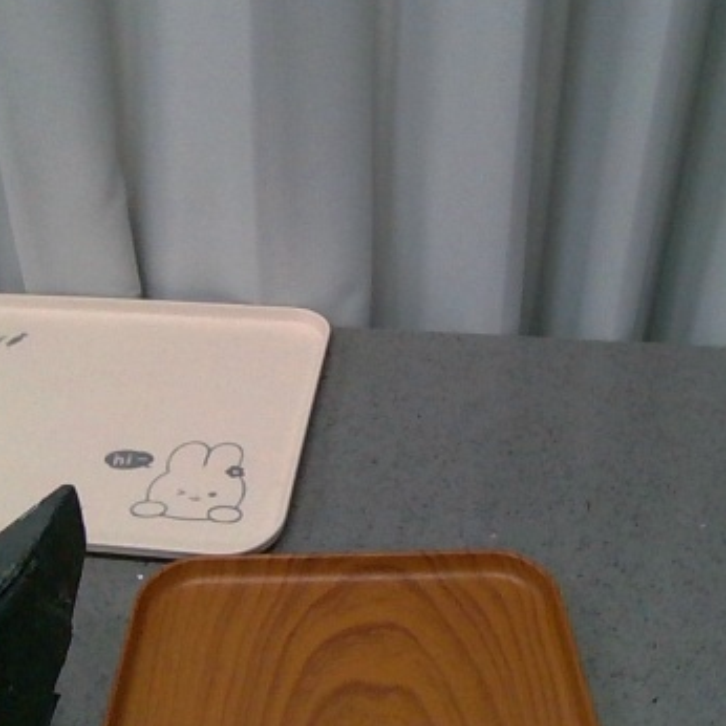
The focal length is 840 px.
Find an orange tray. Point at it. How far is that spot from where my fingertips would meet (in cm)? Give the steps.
Where the fingertips would meet: pixel (408, 506), depth ≈ 10.0 cm
Orange tray: pixel (353, 680), depth ≈ 40.6 cm
Forward = object depth - fingertip depth = 40.6 - 10.0 = 30.6 cm
Right of the fingertips ≈ -0.3 cm
Down from the fingertips ≈ 15.4 cm
Distance = √(forward² + right² + down²) = √(30.6² + (-0.3)² + 15.4²) = 34.3 cm
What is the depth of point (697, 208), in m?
0.66
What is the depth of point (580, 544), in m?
0.48
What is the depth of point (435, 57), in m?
0.59
